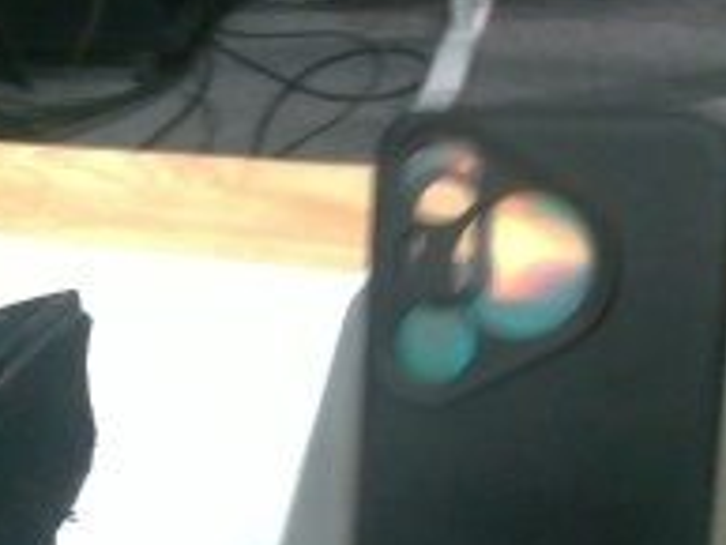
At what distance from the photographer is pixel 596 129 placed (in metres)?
0.171

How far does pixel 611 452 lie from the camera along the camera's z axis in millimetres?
173

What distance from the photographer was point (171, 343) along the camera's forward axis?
313 mm

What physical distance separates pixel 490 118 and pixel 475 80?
4.779 feet

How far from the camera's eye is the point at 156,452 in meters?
0.278

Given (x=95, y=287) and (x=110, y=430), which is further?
(x=95, y=287)

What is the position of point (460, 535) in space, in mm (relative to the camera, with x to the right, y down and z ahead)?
(22, 58, 180)

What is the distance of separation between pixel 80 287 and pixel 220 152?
3.907 feet

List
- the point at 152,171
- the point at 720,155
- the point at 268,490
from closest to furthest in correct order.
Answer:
the point at 720,155 → the point at 268,490 → the point at 152,171

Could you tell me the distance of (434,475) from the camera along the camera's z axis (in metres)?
0.181

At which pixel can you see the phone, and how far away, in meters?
[539,445], 0.176 meters

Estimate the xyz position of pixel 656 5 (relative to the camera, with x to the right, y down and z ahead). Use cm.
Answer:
(60.6, -55.2, 170.7)

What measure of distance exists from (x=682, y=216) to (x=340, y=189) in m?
0.249

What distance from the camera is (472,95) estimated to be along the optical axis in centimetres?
155.0

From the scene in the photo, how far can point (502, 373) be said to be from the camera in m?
0.177

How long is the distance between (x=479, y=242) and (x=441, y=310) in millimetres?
17

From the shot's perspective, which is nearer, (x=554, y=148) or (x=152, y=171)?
(x=554, y=148)

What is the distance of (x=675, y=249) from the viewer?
169mm
